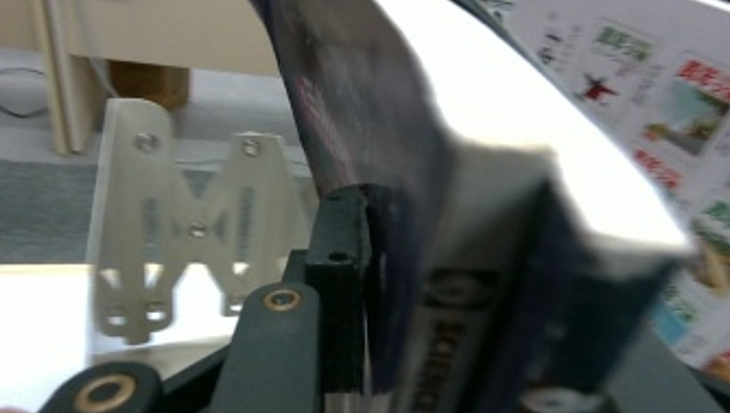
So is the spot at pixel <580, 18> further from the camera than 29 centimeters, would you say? no
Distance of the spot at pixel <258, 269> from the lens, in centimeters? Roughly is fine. ~29 centimeters
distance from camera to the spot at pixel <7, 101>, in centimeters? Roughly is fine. ~163 centimeters
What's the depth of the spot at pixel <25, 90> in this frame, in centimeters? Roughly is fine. ~170 centimeters
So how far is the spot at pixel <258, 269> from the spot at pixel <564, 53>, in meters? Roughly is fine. ~0.20 meters
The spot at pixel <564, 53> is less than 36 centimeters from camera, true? yes
